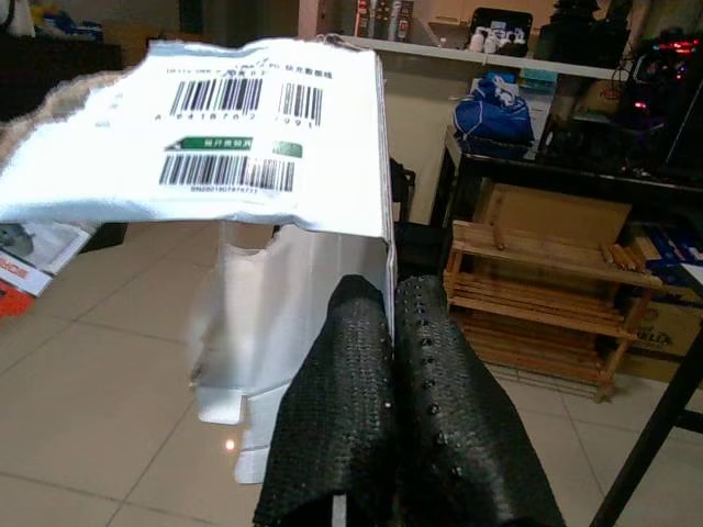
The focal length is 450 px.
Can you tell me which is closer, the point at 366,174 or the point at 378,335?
the point at 378,335

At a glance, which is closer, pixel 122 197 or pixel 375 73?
pixel 122 197

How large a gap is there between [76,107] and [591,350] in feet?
4.865

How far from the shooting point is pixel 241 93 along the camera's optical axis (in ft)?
0.373

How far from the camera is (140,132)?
4.12 inches

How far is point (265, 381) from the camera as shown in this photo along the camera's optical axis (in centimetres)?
13.7

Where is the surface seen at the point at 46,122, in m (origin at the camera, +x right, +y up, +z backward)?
(-0.073, 0.032, -0.106)

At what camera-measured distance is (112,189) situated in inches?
3.72

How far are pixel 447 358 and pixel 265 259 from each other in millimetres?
95

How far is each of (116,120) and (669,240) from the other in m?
1.588

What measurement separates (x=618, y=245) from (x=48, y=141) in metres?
1.510

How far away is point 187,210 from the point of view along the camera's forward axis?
3.62 inches

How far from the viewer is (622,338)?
116.9cm

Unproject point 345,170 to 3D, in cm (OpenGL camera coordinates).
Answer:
(-0.1, 2.0, -10.3)

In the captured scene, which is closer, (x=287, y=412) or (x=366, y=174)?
(x=287, y=412)

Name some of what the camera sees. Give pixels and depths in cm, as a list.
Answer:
- packet [248,175]: 9.7 cm

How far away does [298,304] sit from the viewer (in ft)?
0.463

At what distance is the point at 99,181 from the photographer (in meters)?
0.096
